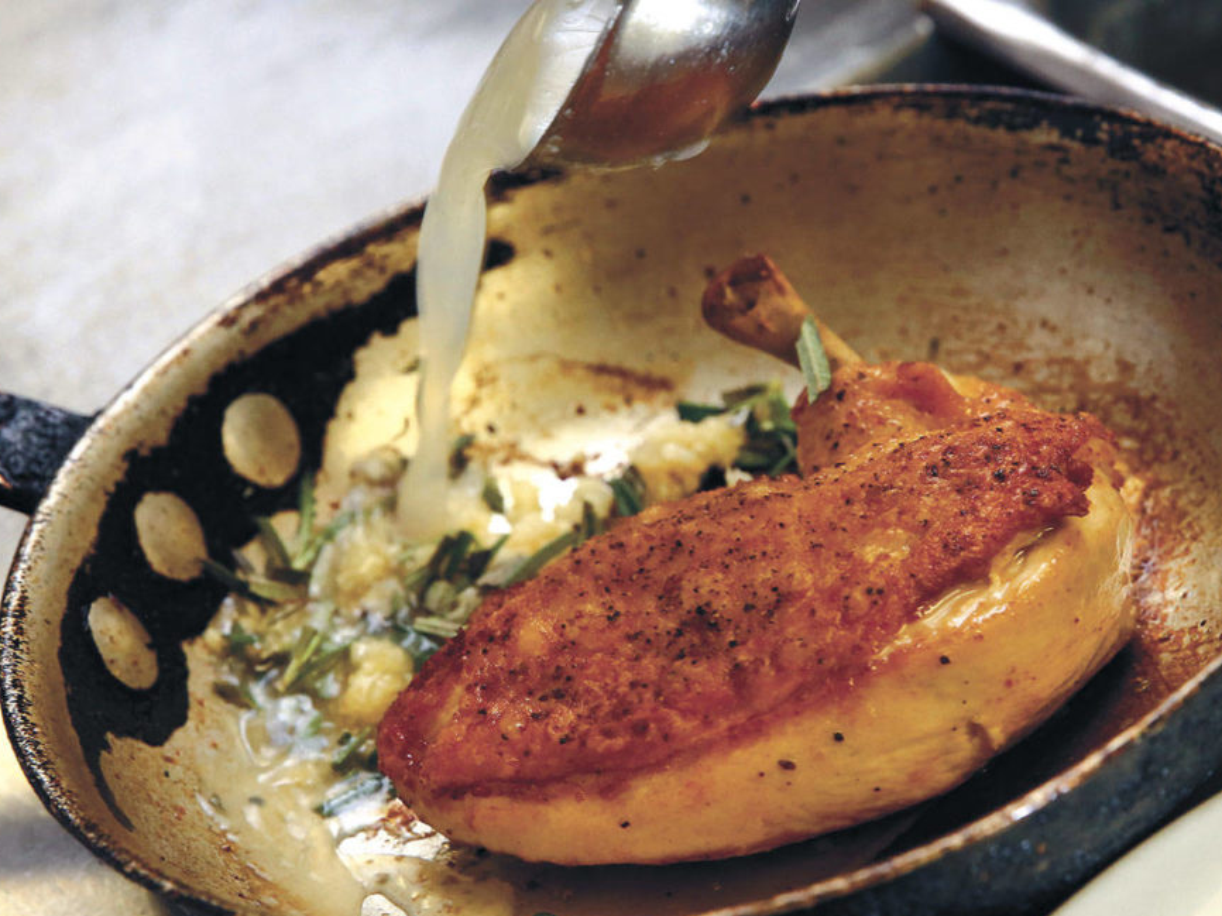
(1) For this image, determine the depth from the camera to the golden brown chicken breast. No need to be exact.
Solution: 347 millimeters
